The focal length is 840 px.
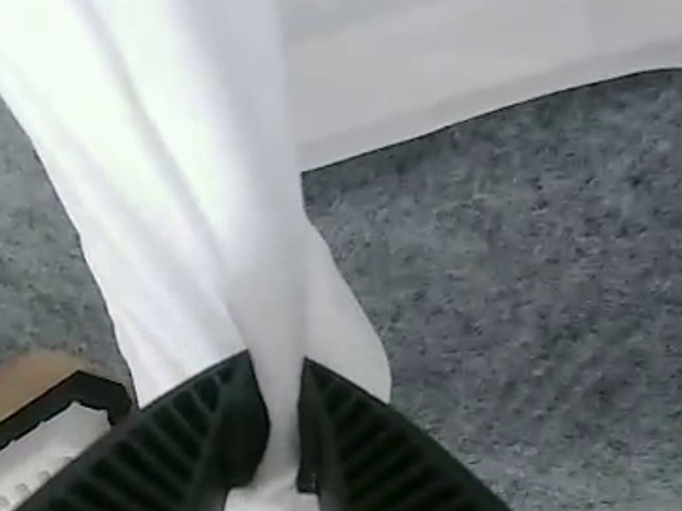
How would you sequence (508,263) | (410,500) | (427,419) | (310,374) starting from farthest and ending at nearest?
(427,419)
(508,263)
(310,374)
(410,500)

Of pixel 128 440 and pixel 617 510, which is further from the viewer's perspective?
pixel 617 510

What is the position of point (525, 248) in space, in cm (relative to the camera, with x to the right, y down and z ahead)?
(4.0, -0.1, 18.4)

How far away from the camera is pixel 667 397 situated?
8.19 inches

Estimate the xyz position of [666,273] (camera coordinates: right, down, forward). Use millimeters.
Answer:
(70, 4, 184)

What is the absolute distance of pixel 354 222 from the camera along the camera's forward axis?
0.601 ft

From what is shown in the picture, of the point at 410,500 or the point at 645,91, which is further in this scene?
the point at 645,91

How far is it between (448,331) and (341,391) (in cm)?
8.3

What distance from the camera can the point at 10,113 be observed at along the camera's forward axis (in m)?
0.18

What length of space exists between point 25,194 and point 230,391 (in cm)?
9.7

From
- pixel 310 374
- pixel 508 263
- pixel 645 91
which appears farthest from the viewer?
pixel 508 263

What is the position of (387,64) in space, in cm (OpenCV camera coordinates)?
(0.9, -3.6, 15.9)

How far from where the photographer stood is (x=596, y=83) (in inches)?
6.19

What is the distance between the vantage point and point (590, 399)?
21.2 cm

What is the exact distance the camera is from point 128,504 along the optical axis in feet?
0.32

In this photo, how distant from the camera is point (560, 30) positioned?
0.15 meters

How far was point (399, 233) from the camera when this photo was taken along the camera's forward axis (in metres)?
0.18

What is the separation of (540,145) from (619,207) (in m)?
0.02

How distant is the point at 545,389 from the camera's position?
21.3 centimetres

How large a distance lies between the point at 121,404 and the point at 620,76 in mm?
157

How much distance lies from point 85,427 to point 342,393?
13.4 cm
